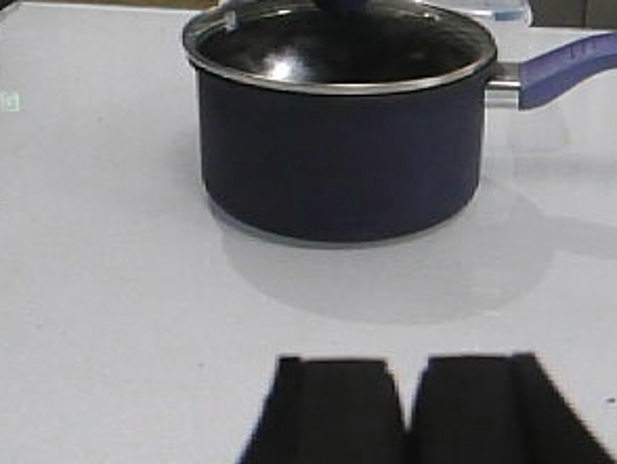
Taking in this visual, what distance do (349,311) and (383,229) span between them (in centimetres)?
6.9

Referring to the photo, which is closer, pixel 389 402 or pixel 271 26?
pixel 389 402

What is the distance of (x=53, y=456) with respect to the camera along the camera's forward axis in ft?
1.33

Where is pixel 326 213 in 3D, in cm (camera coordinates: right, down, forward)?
(0.9, -1.0, 53.8)

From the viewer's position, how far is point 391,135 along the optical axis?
0.52 m

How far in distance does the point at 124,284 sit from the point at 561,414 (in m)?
0.43

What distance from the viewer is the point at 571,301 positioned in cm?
50.2

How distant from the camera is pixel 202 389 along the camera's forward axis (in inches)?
17.40

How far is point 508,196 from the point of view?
604mm

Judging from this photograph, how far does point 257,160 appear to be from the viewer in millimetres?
536

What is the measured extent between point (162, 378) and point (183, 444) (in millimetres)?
43

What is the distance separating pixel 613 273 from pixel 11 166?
354 millimetres

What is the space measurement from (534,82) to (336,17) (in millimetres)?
117

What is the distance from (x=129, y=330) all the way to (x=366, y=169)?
141mm

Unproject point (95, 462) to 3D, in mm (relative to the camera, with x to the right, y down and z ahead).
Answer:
(-79, 86, 403)

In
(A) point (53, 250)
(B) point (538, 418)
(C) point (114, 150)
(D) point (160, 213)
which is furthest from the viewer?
(C) point (114, 150)

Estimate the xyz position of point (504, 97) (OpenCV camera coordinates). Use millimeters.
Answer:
(111, -76, 573)

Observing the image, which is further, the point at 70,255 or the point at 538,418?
the point at 70,255

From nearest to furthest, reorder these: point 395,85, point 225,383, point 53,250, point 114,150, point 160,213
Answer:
point 225,383, point 395,85, point 53,250, point 160,213, point 114,150

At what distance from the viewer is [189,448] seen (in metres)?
0.41

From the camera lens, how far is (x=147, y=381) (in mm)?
446

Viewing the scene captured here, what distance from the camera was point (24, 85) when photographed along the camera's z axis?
75.1 cm

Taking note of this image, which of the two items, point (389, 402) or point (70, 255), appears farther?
point (70, 255)
